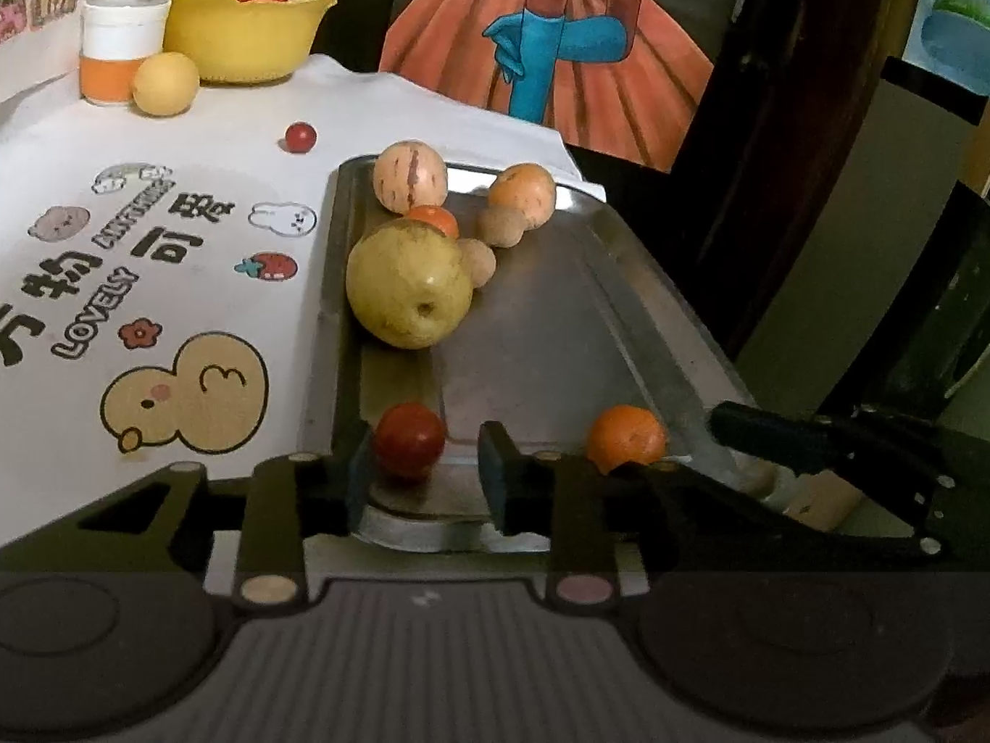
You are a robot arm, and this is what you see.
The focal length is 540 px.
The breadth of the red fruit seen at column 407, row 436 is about 2 cm.
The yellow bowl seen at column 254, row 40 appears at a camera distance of 45 cm.
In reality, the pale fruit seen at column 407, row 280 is 5 cm wide.
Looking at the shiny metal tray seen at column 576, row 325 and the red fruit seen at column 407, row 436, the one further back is the shiny metal tray.
